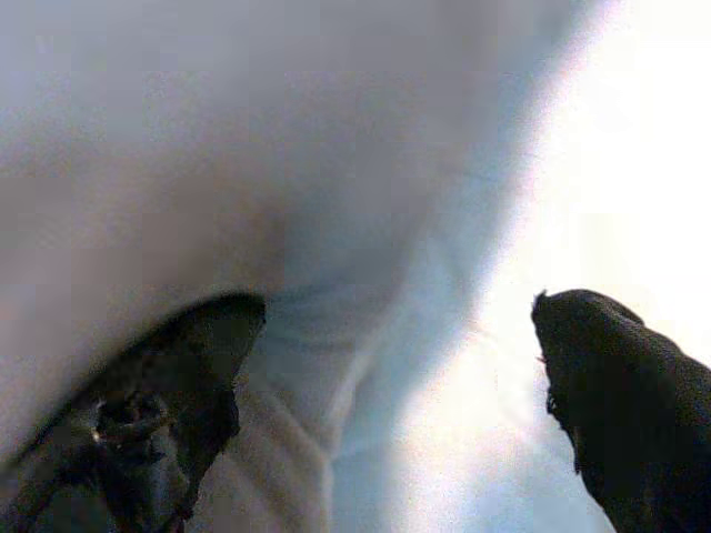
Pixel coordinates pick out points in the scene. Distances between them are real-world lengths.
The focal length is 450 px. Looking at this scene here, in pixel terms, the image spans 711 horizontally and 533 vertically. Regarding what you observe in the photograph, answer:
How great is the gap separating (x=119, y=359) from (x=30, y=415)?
0.85 inches

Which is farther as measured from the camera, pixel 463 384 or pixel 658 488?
pixel 463 384

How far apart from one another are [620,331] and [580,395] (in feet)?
0.051

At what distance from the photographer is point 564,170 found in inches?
7.68

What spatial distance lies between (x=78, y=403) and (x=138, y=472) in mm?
12

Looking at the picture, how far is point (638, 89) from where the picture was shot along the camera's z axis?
203 millimetres

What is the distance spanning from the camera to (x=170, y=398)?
6.7 centimetres

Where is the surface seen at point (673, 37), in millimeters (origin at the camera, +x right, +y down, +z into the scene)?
(148, -106, 210)

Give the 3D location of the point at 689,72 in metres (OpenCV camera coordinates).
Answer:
(0.149, -0.085, 0.201)

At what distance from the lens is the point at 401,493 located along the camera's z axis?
0.161 m

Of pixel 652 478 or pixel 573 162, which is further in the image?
pixel 573 162

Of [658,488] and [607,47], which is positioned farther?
[607,47]

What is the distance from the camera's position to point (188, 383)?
72 millimetres

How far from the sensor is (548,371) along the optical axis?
99 mm

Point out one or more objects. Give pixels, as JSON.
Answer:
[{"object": "pillow", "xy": [168, 168]}]

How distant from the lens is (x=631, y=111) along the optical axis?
0.199 meters

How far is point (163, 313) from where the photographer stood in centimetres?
7.8
